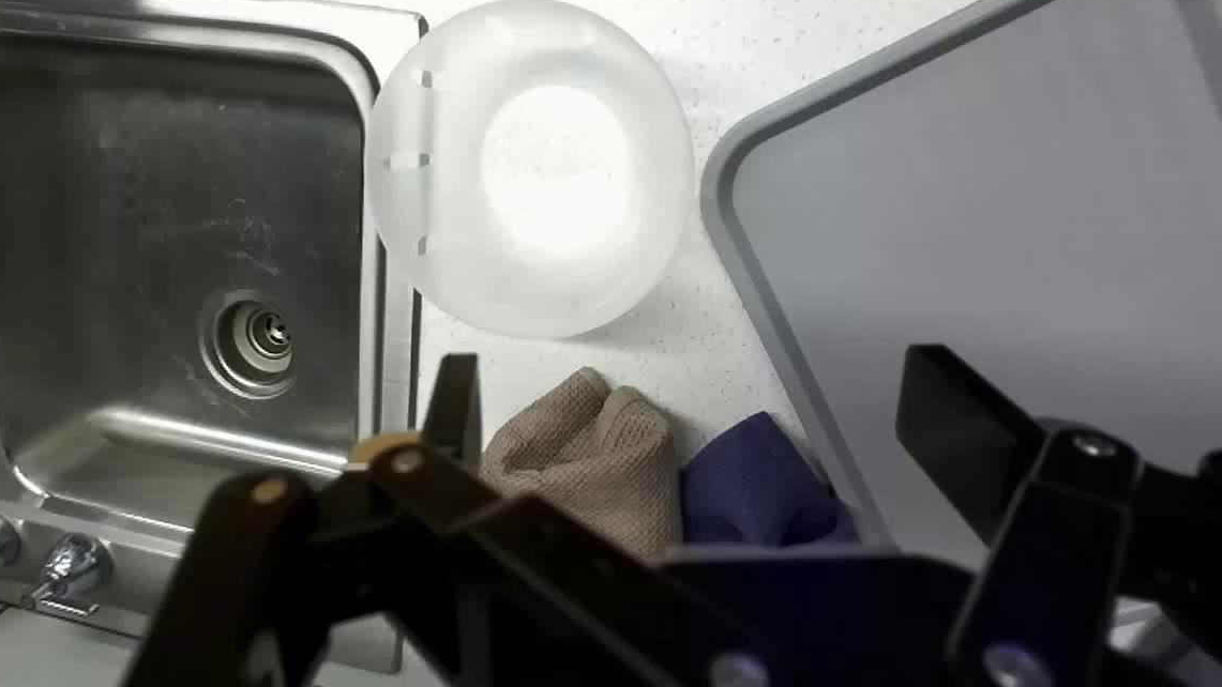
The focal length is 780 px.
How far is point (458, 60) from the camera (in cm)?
49.5
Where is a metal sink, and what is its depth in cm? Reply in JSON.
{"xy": [118, 162], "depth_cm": 76.1}
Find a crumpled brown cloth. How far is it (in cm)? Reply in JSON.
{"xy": [601, 452], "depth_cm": 54.1}
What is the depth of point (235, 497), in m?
0.10
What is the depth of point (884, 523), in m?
0.55
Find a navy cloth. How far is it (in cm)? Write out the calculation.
Location: (756, 490)
Edge pixels: (680, 485), (820, 477)
Apparent size = sqrt((820 - 680)**2 + (485 - 477)**2) = 140 px
Physical size ~ 9.8 cm
Depth = focal length * physical size / apparent size = 780 * 9.8 / 140 = 54.6 cm
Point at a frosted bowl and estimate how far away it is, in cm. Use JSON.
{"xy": [530, 172], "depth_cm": 54.7}
